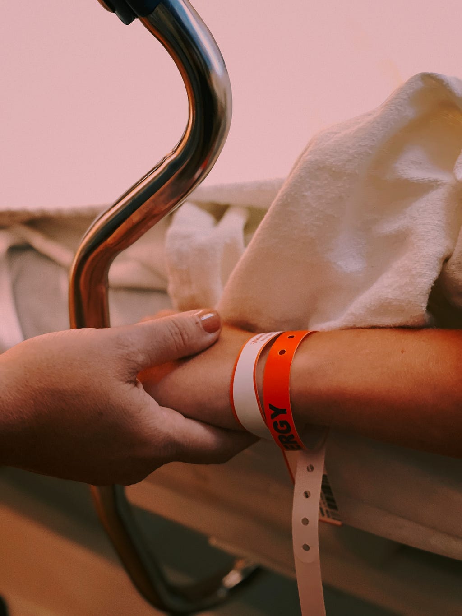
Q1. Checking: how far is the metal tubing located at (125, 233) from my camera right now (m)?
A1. Around 0.367 m.

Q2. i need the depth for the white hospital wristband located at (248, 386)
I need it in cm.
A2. Around 35.9 cm.

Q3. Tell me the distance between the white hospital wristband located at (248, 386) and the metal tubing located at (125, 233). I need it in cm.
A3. Around 12.3 cm.

